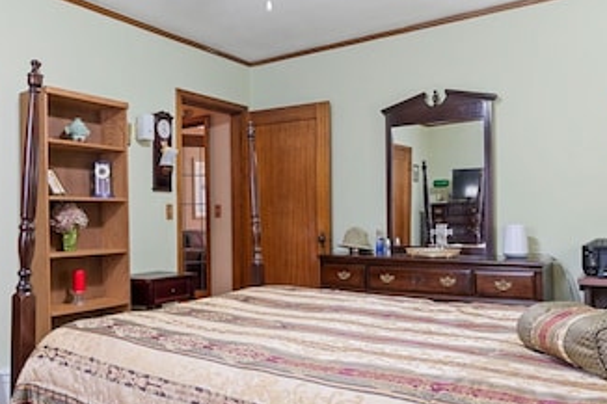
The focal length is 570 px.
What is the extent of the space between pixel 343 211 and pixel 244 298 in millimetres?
2326

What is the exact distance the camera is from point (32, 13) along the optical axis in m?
3.45

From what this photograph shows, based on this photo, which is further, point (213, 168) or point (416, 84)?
point (213, 168)

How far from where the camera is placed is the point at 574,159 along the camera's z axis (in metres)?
4.16

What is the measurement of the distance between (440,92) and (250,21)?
1539 mm

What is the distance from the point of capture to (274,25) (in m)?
4.46

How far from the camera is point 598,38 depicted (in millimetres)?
4071

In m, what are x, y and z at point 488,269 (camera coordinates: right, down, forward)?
(1.18, 0.44, 3.96)

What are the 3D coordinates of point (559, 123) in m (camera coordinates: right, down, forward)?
(1.69, -0.52, 4.20)

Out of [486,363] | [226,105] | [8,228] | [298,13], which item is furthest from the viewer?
[226,105]

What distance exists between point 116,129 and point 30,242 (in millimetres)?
1938

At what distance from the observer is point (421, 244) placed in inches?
180

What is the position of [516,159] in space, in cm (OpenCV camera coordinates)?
(147, -30, 434)

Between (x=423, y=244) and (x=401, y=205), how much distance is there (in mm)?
348

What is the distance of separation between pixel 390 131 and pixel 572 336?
3.29 meters

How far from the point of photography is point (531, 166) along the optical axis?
4297 millimetres

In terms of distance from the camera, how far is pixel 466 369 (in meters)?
1.54

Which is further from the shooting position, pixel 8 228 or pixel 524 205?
pixel 524 205

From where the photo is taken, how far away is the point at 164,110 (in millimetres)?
4471

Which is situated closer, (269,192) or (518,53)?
(518,53)

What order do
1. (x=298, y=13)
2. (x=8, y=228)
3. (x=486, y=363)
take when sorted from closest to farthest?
1. (x=486, y=363)
2. (x=8, y=228)
3. (x=298, y=13)

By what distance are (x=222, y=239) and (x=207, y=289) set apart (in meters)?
0.58

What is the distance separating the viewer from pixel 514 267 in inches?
153
